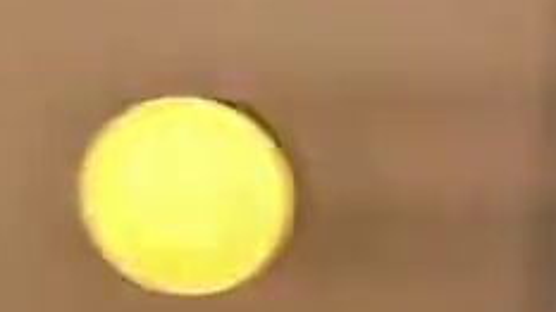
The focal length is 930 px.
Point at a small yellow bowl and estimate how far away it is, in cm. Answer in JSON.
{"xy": [184, 184], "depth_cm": 55.0}
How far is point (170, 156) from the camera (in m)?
0.546
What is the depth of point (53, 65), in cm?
56.9
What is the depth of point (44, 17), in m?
0.564
